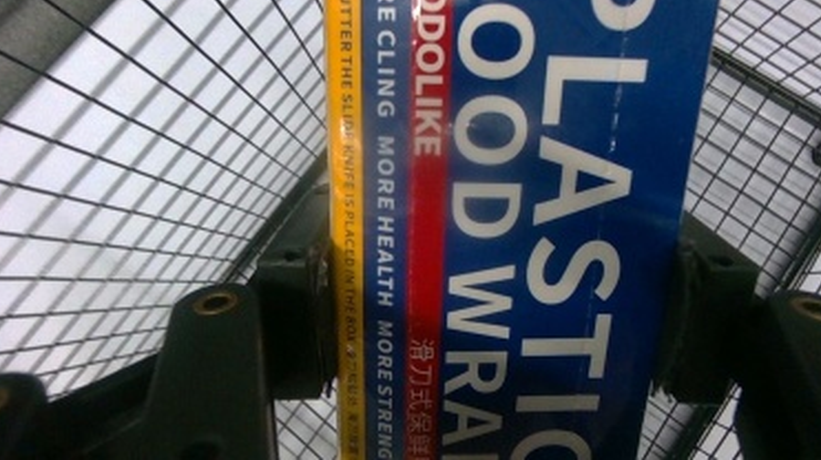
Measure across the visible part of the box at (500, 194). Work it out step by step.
Physical size ≈ 4.5 cm
Opposite edges: (333, 194), (682, 194)
Size in the image = 682 − 333 = 349 px
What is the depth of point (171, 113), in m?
0.138
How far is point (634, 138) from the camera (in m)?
0.059
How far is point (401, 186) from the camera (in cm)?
6.0
